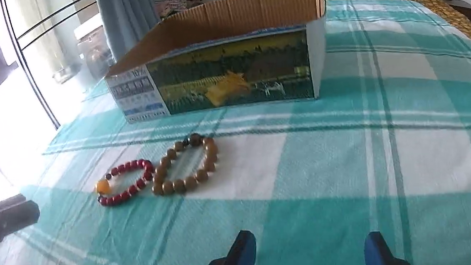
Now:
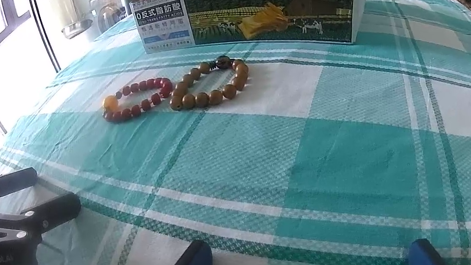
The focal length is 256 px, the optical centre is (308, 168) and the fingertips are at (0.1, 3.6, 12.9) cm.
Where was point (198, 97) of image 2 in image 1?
[175, 184]
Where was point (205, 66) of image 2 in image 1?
[180, 145]
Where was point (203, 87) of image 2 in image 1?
[180, 169]
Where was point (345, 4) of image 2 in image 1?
[301, 62]
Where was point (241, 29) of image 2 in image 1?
[208, 98]
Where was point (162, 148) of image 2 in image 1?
[153, 235]
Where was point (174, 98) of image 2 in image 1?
[155, 185]
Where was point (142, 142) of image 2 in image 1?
[135, 228]
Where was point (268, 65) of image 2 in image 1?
[236, 139]
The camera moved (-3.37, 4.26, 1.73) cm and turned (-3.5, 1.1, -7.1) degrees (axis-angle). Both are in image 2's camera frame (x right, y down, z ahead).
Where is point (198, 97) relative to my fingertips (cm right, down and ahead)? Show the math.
Same point in image 1: (175, 184)
Lens distortion: too large to triangulate
Estimated depth ≈ 18.1 cm
Right of the camera ≈ -8.6 cm
Down from the camera ≈ -5.5 cm
From the fingertips = (right, down, depth) - fingertips = (-8.6, -5.5, 18.1) - (0.1, 3.6, 12.9) = (-8.7, -9.1, 5.2) cm
Between the fingers? no
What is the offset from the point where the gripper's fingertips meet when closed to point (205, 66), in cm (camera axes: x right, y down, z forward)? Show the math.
Same point in image 1: (180, 145)
Lens distortion: too large to triangulate
Estimated depth ≈ 21.4 cm
Right of the camera ≈ -9.8 cm
Down from the camera ≈ -9.5 cm
From the fingertips = (right, down, depth) - fingertips = (-9.8, -9.5, 21.4) - (0.1, 3.6, 12.9) = (-9.9, -13.1, 8.5) cm
Between the fingers? no
